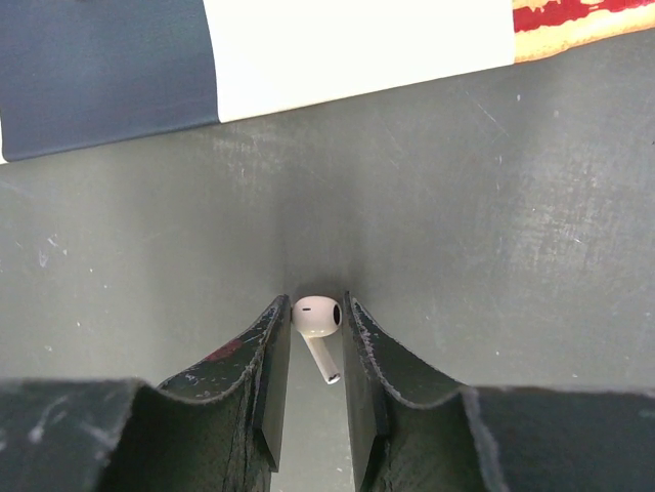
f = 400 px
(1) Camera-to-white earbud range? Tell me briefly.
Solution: The depth is 14.4 centimetres.
